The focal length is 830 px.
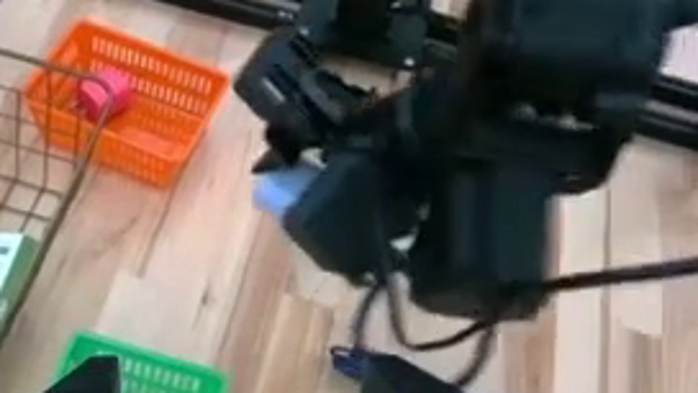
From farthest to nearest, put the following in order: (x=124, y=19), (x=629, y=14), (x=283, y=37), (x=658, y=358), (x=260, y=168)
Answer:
(x=124, y=19) > (x=658, y=358) > (x=260, y=168) > (x=283, y=37) > (x=629, y=14)

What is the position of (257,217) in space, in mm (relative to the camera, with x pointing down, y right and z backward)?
(18, -80, -717)

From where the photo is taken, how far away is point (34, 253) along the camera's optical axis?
552 millimetres

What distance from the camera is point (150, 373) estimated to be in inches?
22.01

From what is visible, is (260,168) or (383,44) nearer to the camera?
(260,168)

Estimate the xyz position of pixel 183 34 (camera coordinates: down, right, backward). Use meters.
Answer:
(-0.162, -0.168, -0.831)

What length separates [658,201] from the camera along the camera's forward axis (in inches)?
33.60

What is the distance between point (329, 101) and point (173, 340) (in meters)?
0.24

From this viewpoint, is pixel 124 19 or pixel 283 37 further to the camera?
pixel 124 19

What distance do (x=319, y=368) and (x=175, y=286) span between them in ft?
0.43

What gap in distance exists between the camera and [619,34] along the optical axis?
0.36 meters

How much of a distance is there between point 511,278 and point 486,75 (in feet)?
0.29

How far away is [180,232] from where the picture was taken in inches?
27.06

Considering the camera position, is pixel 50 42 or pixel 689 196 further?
pixel 689 196

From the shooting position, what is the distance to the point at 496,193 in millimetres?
391

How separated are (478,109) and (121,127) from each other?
0.44 meters

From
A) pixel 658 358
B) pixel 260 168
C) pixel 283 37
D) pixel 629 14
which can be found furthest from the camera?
pixel 658 358

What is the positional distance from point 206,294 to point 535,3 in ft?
1.27

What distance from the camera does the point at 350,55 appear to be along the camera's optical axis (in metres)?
0.86

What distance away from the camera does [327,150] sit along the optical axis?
48.4 centimetres

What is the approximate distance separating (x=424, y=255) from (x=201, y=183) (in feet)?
1.17

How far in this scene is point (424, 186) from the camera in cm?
45.9

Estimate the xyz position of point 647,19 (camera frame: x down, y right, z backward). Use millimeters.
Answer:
(-70, 115, -366)
